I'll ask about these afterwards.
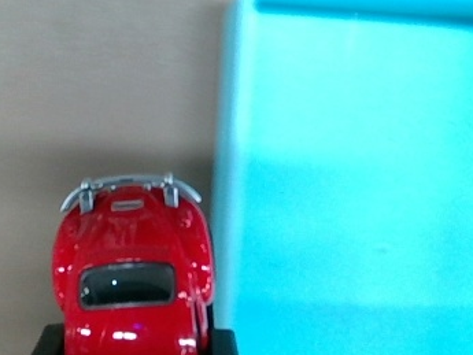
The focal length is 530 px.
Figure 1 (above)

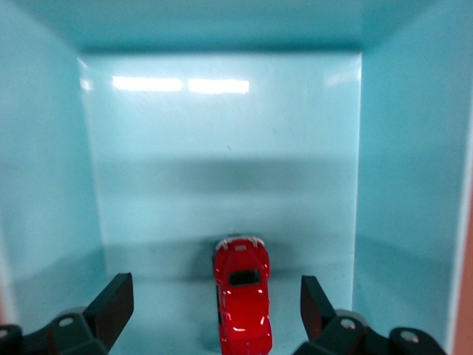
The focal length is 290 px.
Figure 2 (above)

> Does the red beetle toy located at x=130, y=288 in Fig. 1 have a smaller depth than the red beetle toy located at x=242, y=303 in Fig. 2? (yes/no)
Yes.
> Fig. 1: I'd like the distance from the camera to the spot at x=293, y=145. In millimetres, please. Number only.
330
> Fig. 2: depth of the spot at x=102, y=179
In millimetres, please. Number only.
227
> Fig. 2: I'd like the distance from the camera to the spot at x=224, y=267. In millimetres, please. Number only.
213
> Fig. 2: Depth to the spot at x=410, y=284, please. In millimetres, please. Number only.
188
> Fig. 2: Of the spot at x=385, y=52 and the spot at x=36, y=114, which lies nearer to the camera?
spot at x=36, y=114
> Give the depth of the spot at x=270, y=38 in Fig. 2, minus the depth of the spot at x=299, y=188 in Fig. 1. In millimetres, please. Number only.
-138
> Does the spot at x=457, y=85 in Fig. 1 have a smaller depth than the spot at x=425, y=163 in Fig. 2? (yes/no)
No.
